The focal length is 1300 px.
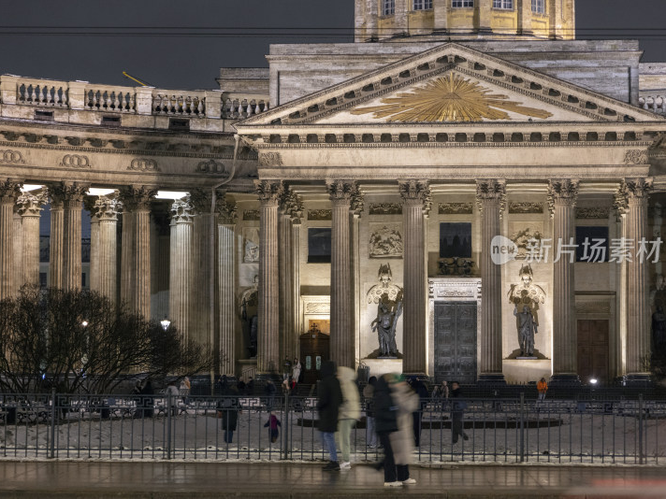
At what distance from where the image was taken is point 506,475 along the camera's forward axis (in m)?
24.9

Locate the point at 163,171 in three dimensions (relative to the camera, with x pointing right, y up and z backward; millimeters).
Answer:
(-7074, 3254, -53919)

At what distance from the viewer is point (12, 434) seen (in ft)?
98.7

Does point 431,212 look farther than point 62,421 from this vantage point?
Yes

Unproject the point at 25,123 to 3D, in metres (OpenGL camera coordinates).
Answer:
(-12.09, 4.95, -50.88)

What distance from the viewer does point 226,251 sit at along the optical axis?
184ft

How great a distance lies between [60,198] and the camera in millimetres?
52203

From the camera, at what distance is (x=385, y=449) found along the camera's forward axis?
23.3 m

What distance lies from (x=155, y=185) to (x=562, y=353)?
58.8ft

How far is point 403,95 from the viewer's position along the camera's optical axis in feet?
167

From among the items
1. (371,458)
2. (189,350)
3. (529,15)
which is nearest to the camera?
(371,458)

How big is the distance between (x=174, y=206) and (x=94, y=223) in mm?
3635

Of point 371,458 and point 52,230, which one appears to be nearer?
point 371,458

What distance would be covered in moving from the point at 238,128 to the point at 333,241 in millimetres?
5866

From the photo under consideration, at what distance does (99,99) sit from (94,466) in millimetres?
31567

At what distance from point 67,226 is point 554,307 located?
19.8 meters

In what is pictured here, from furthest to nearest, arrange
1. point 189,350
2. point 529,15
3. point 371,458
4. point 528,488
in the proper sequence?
point 529,15
point 189,350
point 371,458
point 528,488

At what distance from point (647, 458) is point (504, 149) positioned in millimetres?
25017

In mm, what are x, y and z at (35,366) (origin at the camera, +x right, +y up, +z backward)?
(-8912, -3512, -38687)

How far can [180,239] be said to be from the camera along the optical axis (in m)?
55.0

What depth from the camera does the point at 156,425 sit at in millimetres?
31704

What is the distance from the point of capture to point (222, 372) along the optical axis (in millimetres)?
54436

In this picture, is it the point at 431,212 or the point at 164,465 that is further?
the point at 431,212
